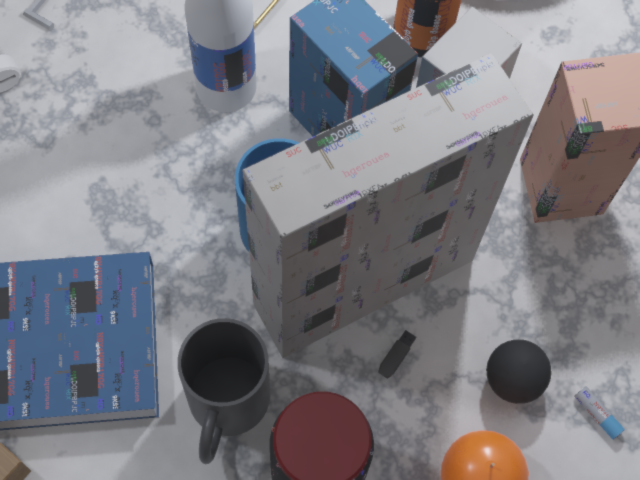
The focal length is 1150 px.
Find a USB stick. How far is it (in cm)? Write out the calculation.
Location: (396, 355)
Edges: (382, 375), (410, 334)
Size in pixels = √((410 − 382)² + (375 − 334)²) = 50 px
True size ≈ 4.6 cm
Distance from the camera = focal length × true size / size in pixels = 1150 × 4.6 / 50 = 105.8 cm
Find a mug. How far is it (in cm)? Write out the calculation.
Location: (224, 376)
Edges: (186, 397), (268, 377)
Size in pixels = √((268 − 186)² + (397 − 377)²) = 84 px
True size ≈ 6.8 cm
Distance from the camera = focal length × true size / size in pixels = 1150 × 6.8 / 84 = 93.1 cm
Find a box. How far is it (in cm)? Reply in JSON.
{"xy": [380, 202], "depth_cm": 80.5}
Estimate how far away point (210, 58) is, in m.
1.034
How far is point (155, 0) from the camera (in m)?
1.171
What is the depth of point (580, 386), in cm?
103.0
